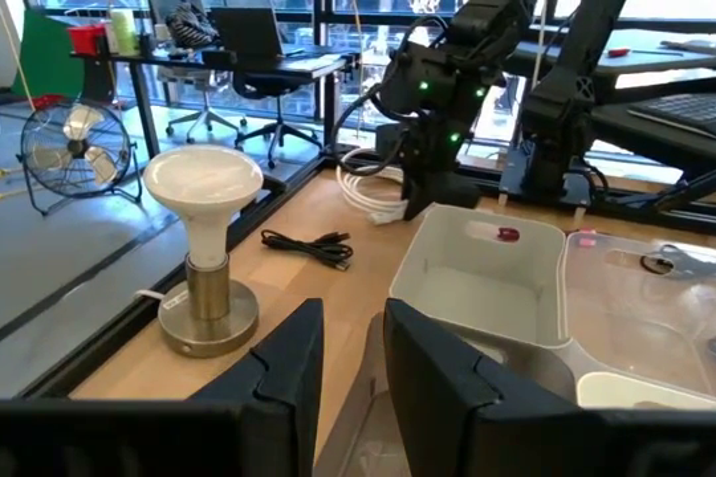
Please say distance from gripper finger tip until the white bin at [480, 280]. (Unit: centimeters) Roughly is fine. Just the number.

42

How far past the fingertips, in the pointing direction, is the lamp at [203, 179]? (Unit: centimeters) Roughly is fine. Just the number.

24

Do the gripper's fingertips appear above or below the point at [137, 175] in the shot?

below

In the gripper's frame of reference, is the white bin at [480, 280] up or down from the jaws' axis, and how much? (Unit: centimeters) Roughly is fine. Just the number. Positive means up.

-15

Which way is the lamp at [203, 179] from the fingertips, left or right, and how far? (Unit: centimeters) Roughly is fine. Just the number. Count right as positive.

-10

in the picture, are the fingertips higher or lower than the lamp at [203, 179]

lower

